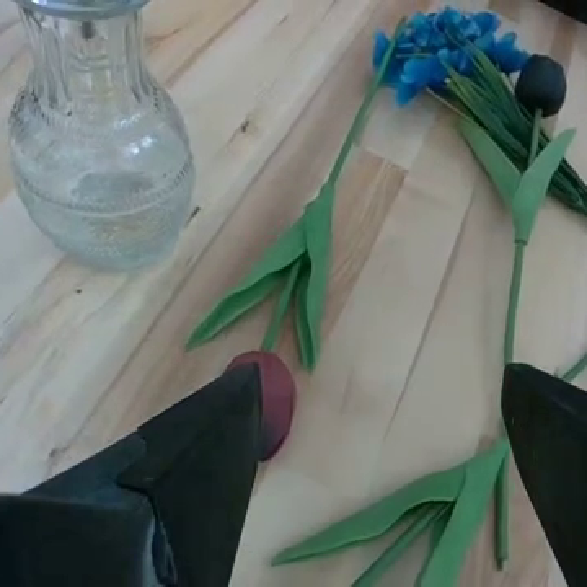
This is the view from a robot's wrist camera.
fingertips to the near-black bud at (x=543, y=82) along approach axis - 12in
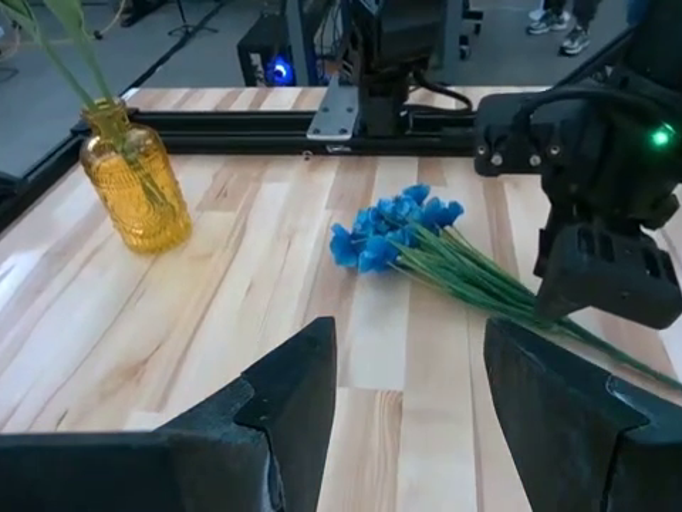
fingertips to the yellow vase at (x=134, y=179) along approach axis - 11in
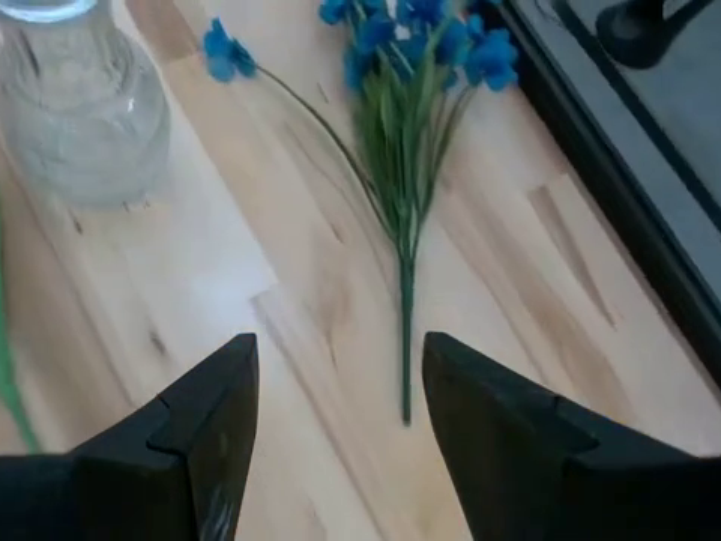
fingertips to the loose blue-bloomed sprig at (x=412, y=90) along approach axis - 8in
